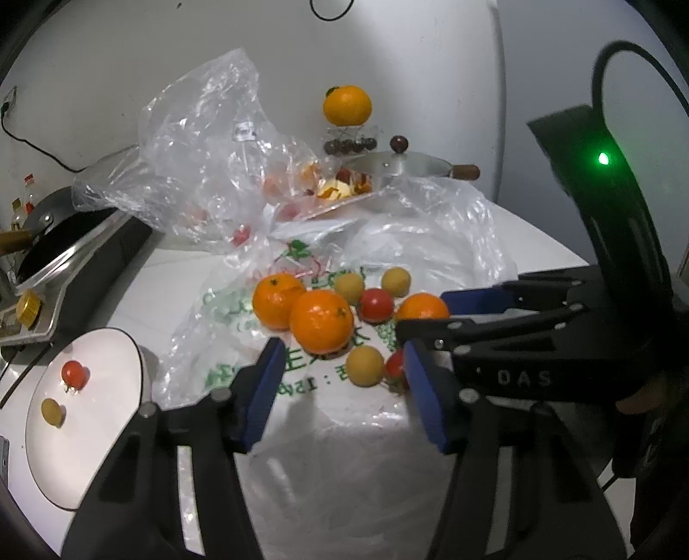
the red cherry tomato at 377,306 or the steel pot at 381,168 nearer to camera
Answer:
The red cherry tomato
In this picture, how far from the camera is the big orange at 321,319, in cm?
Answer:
16 cm
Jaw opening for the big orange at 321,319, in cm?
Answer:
4 cm
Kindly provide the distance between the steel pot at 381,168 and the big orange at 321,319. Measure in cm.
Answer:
27 cm
